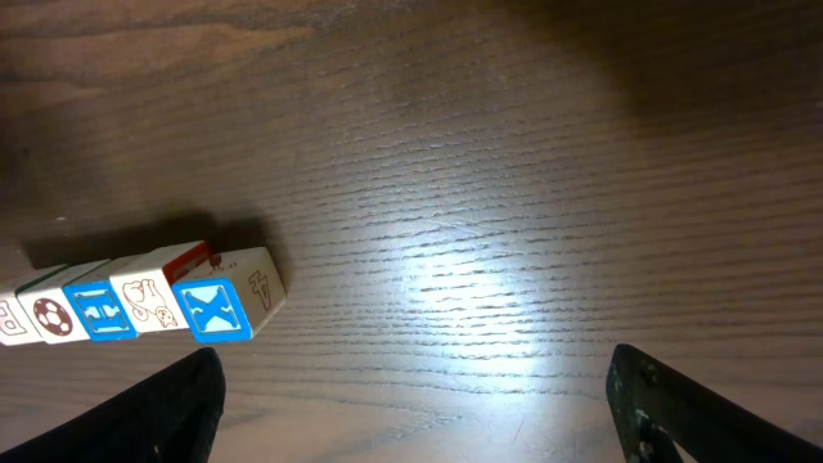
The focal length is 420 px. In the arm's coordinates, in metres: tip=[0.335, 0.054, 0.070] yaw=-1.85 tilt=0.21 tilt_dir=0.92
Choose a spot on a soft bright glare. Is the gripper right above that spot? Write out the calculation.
Soft bright glare: at (476, 278)
Going straight down, the gripper lands at: (448, 247)
Error right in the image ≈ 0.012 m
Error up in the image ≈ -0.013 m
Image right, in the arm's axes = (cos(yaw), sin(yaw)) = (cos(-1.85), sin(-1.85)) = (-0.276, -0.961)
Image up, in the arm's axes = (-sin(yaw), cos(yaw)) = (0.961, -0.276)
Move = error right · image right + error up · image up = 0.012 · (-0.276, -0.961) + (-0.013) · (0.961, -0.276) = (-0.016, -0.008) m
Target = tip + move = (0.335, 0.054) + (-0.016, -0.008) = (0.319, 0.046) m
Length of the move = √((-0.016)² + (-0.008)²) = 0.018 m
Lined up (within 0.02 m)? 0.018 < 0.02, so yes
